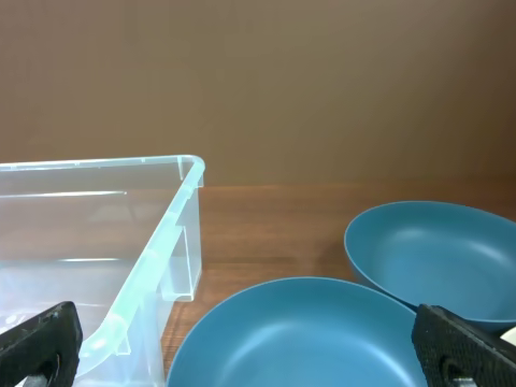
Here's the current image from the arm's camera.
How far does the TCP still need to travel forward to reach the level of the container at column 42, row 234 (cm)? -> 29.3
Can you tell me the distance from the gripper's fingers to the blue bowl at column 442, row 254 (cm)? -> 38.0
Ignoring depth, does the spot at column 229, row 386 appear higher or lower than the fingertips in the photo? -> lower
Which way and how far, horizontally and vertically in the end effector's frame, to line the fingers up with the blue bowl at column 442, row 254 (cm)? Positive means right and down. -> (21.5, 16.3)
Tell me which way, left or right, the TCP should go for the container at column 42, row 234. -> left
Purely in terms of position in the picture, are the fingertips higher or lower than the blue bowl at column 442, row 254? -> lower
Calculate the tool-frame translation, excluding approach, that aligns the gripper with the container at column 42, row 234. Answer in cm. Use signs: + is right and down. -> (-26.5, 15.4)
